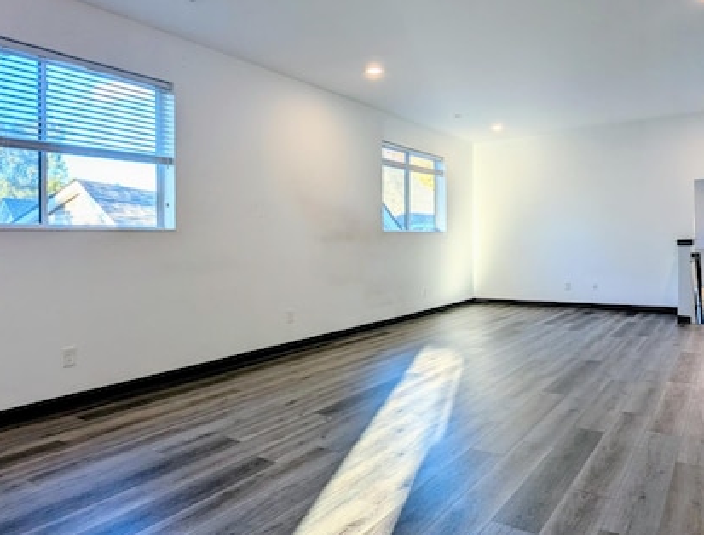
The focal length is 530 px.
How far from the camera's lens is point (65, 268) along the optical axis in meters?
3.55

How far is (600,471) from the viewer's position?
8.20 feet

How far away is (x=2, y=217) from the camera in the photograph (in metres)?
3.29

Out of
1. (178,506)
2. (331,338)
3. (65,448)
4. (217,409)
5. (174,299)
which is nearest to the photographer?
(178,506)

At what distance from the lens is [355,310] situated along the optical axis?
6.19 metres

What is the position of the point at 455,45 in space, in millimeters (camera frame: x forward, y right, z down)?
(4379, 878, -1879)

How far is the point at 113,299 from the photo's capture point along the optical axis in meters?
3.83

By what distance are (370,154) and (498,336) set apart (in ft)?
8.53

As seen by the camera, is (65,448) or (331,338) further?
(331,338)

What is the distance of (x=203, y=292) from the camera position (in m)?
4.46

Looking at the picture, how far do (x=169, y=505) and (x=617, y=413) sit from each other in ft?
8.54

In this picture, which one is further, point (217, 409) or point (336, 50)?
point (336, 50)

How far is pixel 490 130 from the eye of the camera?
25.7 ft

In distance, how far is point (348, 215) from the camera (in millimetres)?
6035

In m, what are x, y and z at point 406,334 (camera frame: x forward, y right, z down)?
(6.09, 0.62, 0.75)

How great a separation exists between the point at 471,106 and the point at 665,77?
6.83 feet

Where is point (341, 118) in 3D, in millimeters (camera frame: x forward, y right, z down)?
(5957, -113, -1698)

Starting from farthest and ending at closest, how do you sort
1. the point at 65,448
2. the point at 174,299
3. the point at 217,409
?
the point at 174,299, the point at 217,409, the point at 65,448

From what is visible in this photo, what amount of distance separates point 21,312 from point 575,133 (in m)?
7.42

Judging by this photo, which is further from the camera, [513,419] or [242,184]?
[242,184]

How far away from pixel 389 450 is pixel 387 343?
2.82 m

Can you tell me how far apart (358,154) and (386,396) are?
3.35 m

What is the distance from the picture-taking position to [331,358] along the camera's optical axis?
16.2 feet
